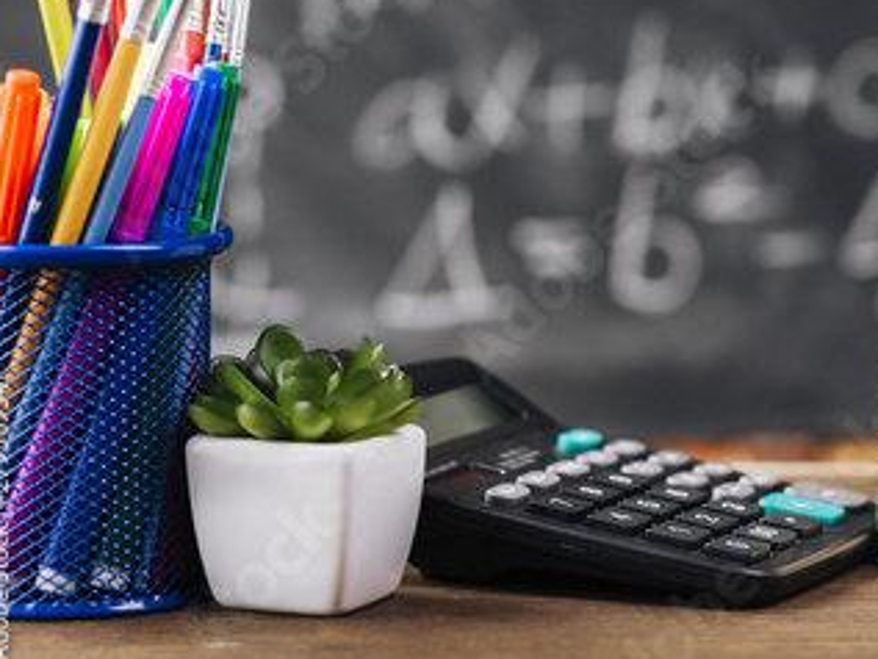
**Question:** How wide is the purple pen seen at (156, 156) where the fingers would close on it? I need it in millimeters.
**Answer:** 9

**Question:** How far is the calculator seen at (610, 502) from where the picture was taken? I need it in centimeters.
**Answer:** 75.0

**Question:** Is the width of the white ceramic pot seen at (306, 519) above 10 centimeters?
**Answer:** no

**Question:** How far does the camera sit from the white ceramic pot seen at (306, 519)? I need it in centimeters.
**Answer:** 70.0

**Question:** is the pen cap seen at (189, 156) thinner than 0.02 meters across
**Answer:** yes

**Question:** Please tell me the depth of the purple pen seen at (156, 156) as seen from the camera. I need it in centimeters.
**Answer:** 69.5

